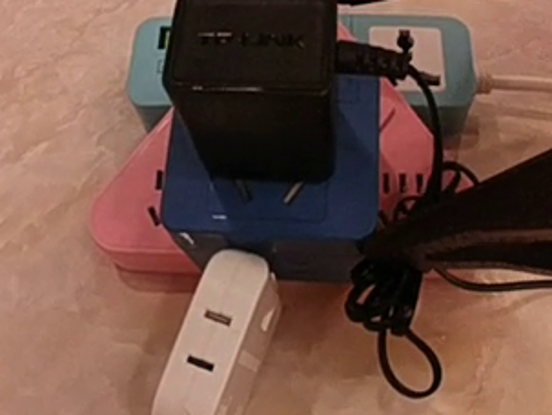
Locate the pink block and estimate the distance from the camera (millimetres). (126, 224), 220 mm
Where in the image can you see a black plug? (254, 104)
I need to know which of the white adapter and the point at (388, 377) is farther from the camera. The point at (388, 377)
